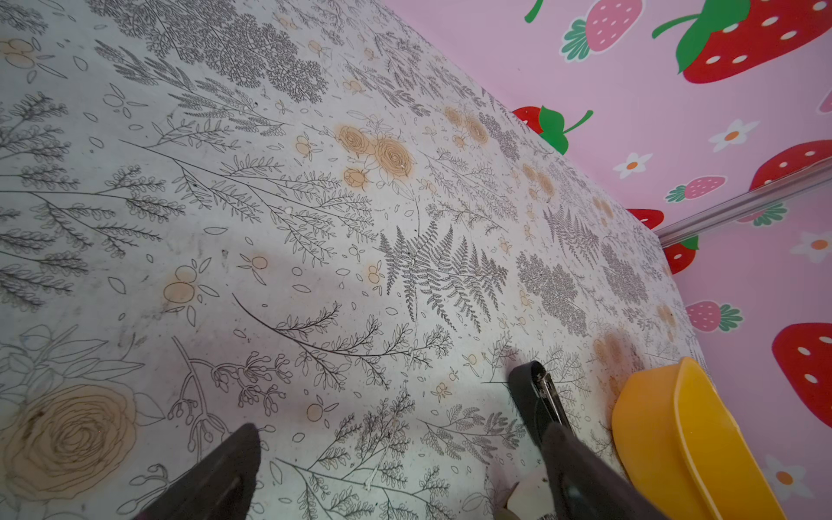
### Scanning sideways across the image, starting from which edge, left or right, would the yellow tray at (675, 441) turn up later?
Left

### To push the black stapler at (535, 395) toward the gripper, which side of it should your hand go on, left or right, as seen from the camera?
Right

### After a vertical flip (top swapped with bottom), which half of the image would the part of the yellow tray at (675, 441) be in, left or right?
Right

